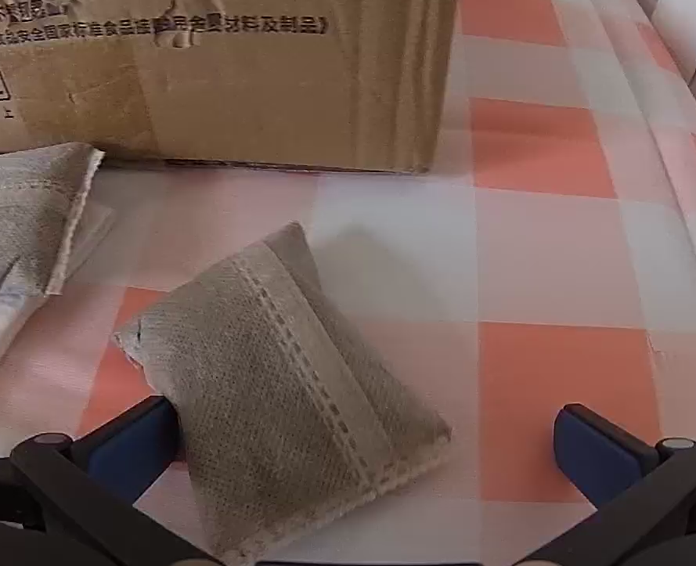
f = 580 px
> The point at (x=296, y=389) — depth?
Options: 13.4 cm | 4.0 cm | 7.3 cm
13.4 cm
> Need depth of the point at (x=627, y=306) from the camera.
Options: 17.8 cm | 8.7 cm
17.8 cm
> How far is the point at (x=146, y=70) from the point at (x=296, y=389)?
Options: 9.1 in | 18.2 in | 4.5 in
4.5 in
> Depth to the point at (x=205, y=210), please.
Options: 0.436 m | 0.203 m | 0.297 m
0.203 m
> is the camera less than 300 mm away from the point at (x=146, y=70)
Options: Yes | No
Yes
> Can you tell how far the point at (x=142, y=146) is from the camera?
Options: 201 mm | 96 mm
201 mm
